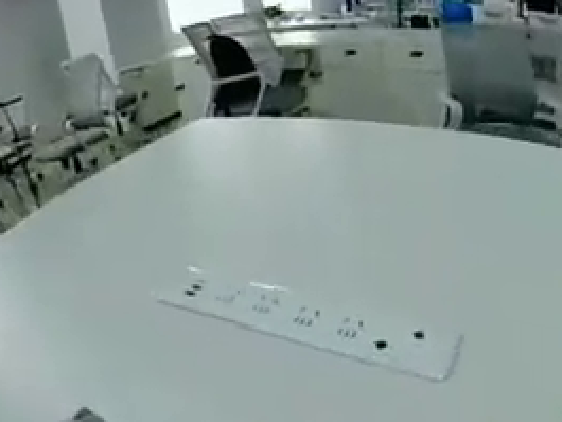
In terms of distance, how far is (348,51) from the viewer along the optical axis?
261.3 cm

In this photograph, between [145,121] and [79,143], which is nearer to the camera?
[79,143]

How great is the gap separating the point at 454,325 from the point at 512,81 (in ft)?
6.51

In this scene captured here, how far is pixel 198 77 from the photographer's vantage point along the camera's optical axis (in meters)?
3.54

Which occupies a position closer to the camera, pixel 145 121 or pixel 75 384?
pixel 75 384

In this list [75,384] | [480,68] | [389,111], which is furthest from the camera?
[389,111]

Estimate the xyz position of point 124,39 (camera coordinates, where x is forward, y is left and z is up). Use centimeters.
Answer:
(402.1, 151.2, 175.9)

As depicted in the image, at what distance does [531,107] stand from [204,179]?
6.032 ft

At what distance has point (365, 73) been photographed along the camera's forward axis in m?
2.58

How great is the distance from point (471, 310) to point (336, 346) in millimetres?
128

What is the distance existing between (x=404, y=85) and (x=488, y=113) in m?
0.56

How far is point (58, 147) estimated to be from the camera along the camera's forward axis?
2846mm

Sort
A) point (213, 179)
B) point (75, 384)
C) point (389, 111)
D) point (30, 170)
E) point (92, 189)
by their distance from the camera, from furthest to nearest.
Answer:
point (30, 170)
point (389, 111)
point (92, 189)
point (213, 179)
point (75, 384)

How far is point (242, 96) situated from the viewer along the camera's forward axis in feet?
8.02

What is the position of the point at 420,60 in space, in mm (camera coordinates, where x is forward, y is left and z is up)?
(2333, -755, 872)

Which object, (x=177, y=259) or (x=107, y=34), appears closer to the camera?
(x=177, y=259)

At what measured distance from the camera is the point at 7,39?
3.83m

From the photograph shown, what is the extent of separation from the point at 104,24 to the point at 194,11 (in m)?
1.59

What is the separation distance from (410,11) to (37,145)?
450.1cm

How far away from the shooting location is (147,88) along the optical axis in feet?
12.66

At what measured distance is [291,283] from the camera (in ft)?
1.43

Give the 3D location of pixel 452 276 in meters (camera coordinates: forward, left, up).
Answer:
(0.411, -0.167, -0.059)

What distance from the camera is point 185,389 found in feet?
1.07
